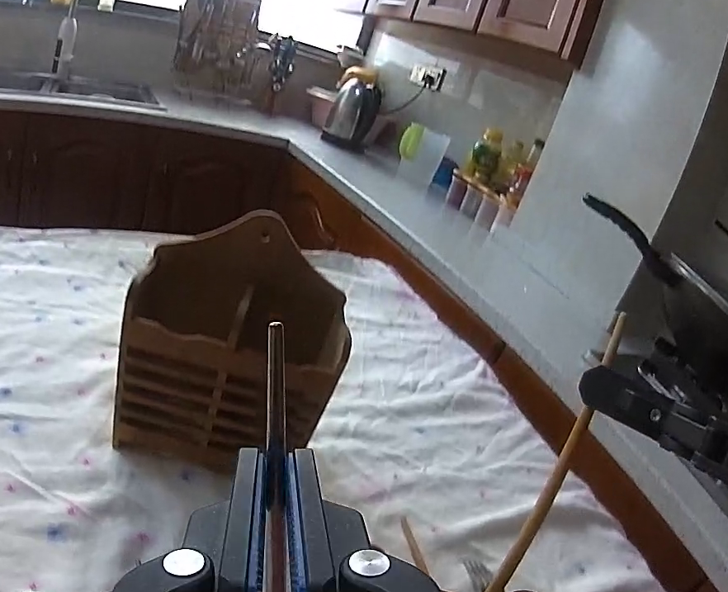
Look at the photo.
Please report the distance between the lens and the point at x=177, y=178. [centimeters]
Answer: approximately 130.2cm
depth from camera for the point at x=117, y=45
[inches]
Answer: approximately 58.6in
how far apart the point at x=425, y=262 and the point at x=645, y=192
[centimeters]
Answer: approximately 46.6cm
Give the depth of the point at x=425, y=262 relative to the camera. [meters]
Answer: approximately 0.899m
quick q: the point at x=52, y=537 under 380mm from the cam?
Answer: yep
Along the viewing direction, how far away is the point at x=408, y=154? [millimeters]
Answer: approximately 1417mm
